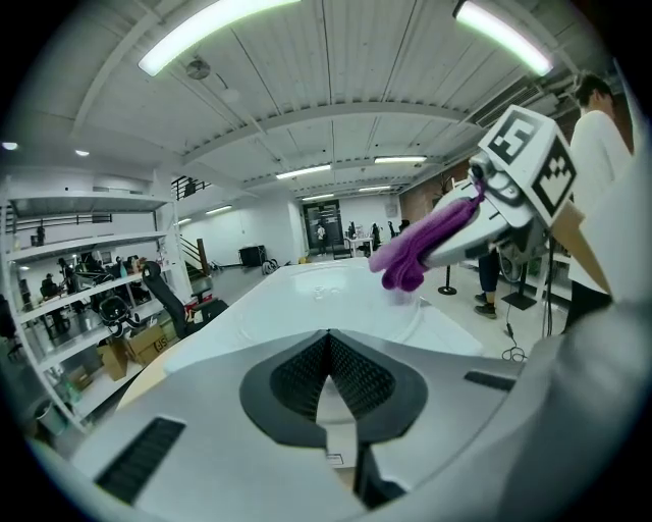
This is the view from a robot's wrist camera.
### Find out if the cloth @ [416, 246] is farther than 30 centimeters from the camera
no

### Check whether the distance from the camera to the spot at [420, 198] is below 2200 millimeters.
no

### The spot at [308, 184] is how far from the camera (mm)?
About 4760 millimeters.

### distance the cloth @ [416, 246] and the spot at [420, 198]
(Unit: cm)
Looks like 613.1 centimeters.

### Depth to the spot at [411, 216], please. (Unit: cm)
509.3 centimeters from the camera.

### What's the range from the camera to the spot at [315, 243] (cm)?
Maybe 532.6 centimeters.

